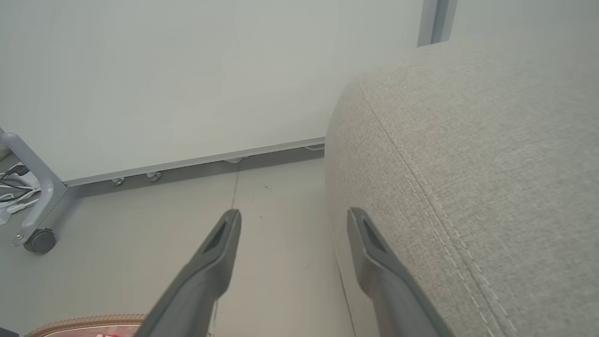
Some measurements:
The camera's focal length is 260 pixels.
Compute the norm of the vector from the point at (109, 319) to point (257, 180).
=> 46.3 cm
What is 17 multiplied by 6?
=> It is 102
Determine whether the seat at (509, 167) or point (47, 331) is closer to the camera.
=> the seat at (509, 167)
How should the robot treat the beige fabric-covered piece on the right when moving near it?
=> Move slowly beside it and avoid letting the gripper fingers snag its fabric or stitching.
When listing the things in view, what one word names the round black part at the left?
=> Wheel
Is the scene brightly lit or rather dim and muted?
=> The lighting is rather dim and muted, with no harsh glare.
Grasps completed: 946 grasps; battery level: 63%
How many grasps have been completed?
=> 946 grasps have been completed.
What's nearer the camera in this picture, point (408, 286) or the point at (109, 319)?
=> point (408, 286)
